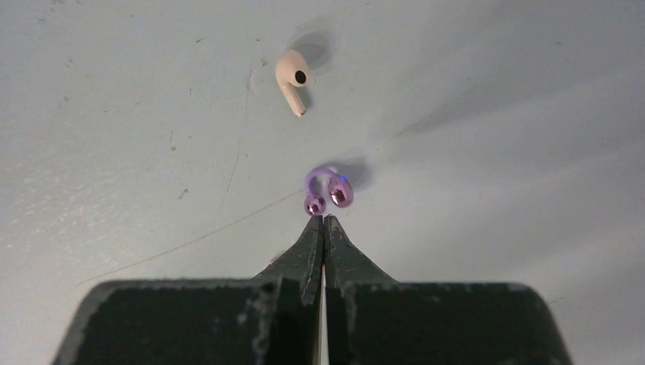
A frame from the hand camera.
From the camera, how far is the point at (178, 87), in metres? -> Approx. 0.155 m.
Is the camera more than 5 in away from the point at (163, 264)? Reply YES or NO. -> YES.
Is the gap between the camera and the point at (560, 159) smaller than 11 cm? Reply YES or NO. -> NO.
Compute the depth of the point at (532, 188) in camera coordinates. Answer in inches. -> Approx. 8.4 in.
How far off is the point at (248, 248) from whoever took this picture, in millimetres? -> Approx. 202 mm.
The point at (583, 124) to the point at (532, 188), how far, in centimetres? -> Approx. 4.7 cm.
